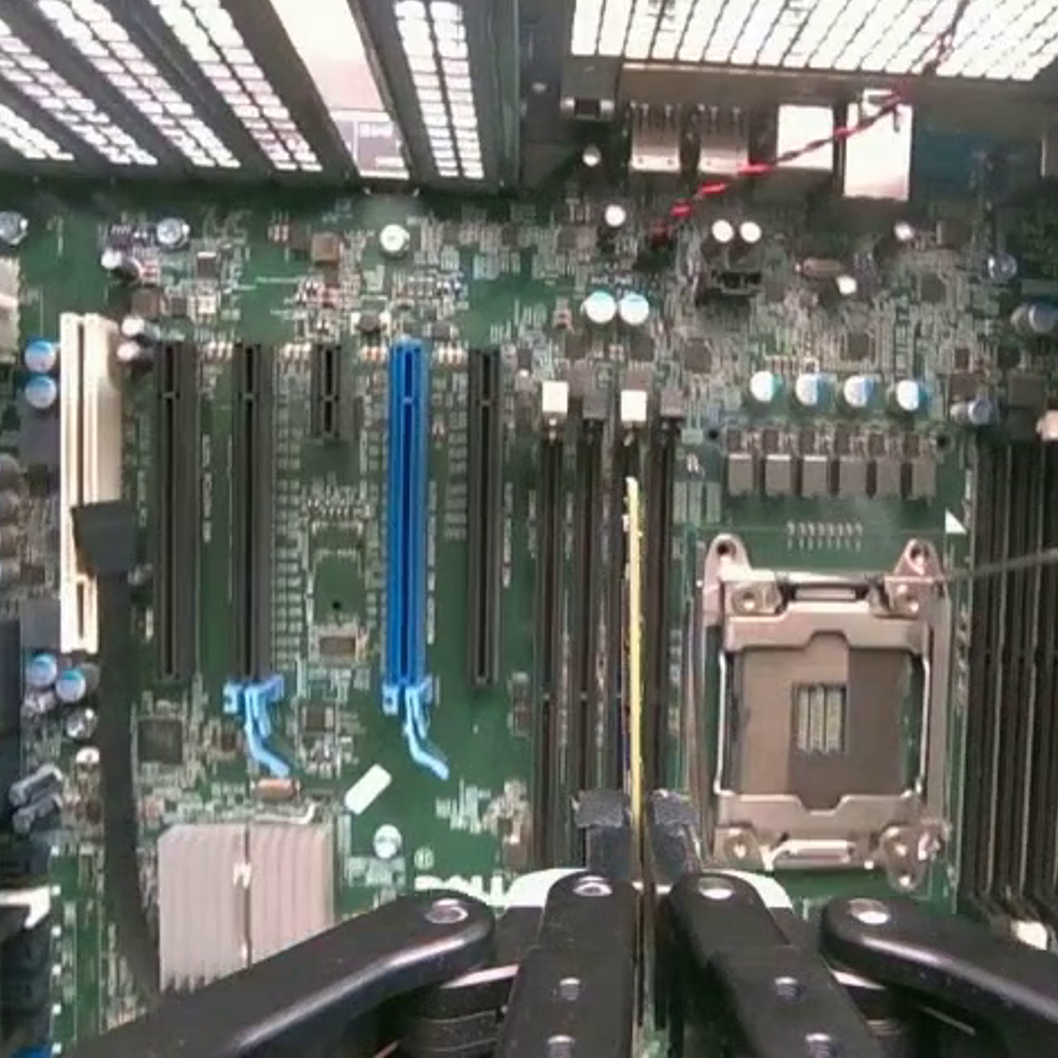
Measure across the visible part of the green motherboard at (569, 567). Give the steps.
True span ≈ 27.8 cm
Edge pixels: (3, 586), (1009, 554)
Span in pixels = √((1009 - 3)² + (586 - 554)²) = 1007 px
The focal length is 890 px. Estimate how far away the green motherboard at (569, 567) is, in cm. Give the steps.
Depth = focal length × true span / span in pixels = 890 × 27.8 / 1007 = 24.6 cm
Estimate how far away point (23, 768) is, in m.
0.24
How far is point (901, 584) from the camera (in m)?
0.25
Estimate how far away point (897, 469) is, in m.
0.24
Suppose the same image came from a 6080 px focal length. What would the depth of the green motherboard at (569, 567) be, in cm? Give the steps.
Depth = focal length × true span / span in pixels = 6080 × 27.8 / 1007 = 167.8 cm
